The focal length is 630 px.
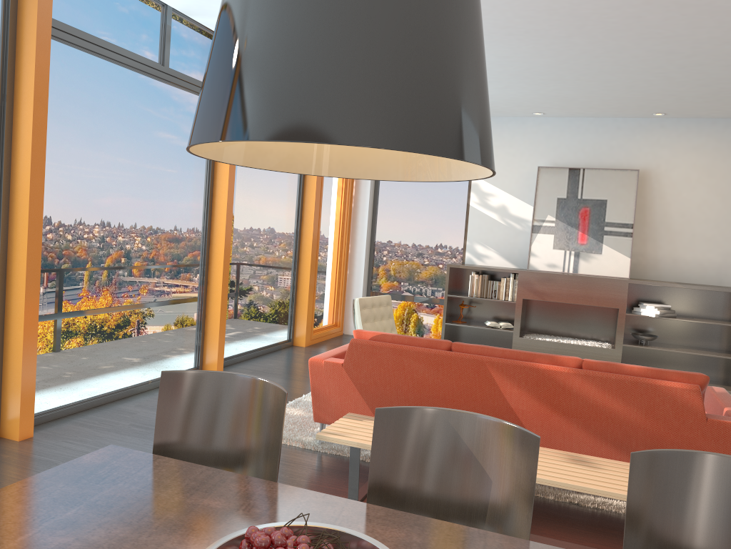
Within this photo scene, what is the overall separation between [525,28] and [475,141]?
4373mm

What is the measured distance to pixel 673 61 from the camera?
18.0ft

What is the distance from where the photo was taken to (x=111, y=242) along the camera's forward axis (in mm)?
4893

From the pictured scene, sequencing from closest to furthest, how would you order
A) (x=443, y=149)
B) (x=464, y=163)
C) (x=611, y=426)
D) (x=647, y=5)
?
(x=443, y=149)
(x=464, y=163)
(x=611, y=426)
(x=647, y=5)

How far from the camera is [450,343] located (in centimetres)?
390

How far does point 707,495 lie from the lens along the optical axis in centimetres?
166

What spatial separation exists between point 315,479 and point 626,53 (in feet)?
14.0

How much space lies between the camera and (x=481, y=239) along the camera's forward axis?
8567 mm

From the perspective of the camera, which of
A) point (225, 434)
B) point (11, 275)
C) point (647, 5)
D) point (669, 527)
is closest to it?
point (669, 527)

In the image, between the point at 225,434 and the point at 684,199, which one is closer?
the point at 225,434

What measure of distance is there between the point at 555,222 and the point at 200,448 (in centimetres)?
664

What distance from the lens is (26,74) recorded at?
3912 mm

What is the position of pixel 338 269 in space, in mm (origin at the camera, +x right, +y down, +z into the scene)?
(-388, 12, 8937)

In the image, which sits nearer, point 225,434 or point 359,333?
point 225,434

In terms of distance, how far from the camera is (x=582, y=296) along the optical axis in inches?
295

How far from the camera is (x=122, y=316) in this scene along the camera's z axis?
5.08 m

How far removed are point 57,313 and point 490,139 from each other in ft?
13.7

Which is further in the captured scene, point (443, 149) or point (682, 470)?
point (682, 470)

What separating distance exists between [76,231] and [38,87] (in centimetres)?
107

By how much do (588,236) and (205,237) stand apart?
464 cm

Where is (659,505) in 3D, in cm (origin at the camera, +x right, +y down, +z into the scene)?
(77, 62, 166)

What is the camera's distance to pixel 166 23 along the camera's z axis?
5226 mm

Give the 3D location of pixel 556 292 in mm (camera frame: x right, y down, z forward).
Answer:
(2291, 285, 7595)
